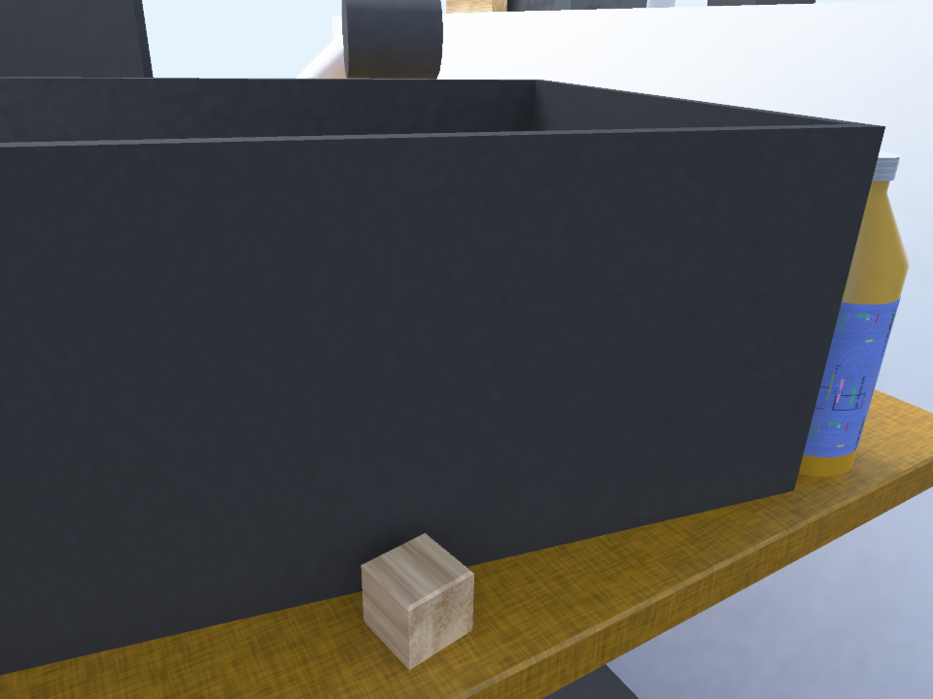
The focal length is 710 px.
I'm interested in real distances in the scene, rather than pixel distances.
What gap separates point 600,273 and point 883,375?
61.7 centimetres

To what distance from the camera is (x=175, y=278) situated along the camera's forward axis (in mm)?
266

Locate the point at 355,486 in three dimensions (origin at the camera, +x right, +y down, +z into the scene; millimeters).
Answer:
(-52, 64, 330)

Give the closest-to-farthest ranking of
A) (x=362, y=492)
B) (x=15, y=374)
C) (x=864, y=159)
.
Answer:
(x=15, y=374) → (x=362, y=492) → (x=864, y=159)

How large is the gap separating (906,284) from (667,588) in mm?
567

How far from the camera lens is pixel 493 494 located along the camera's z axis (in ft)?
1.183

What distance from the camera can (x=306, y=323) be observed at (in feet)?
0.954

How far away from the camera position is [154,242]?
258mm

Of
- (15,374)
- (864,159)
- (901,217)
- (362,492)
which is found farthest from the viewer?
(901,217)

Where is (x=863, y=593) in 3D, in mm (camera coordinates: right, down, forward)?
(486, 299, 866)

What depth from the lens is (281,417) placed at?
0.303 meters

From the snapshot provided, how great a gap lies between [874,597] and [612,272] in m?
0.752

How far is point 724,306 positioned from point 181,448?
0.269 m

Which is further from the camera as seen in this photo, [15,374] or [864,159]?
[864,159]

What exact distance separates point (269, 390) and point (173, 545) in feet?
0.273

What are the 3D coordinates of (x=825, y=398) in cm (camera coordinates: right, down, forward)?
(22.2, 3.0, 43.8)

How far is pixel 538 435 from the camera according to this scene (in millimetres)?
356

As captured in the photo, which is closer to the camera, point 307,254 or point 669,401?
point 307,254

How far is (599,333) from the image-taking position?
0.344 meters

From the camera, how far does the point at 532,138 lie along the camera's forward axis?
293 millimetres

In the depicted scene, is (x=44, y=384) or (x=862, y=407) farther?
(x=862, y=407)

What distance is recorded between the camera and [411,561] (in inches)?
12.71
